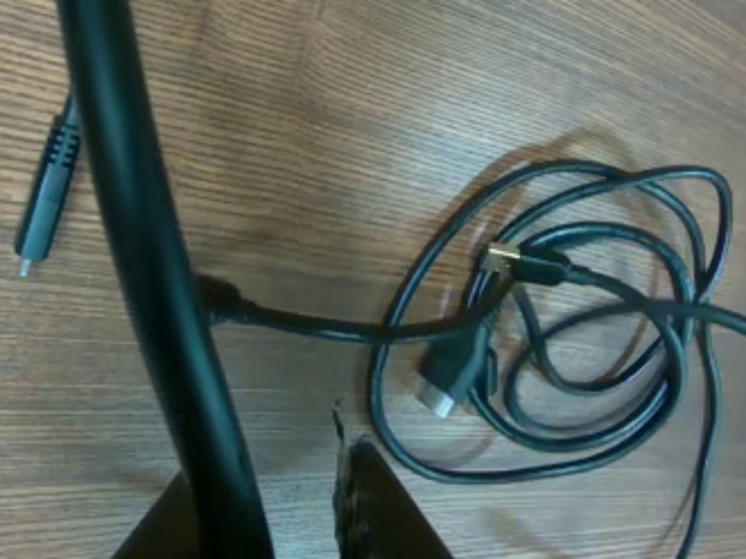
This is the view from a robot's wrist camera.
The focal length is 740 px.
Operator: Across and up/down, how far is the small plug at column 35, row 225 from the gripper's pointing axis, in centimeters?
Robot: left 7.5 cm / down 2.3 cm
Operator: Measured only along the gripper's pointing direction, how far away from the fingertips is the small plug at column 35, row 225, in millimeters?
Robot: 116 mm
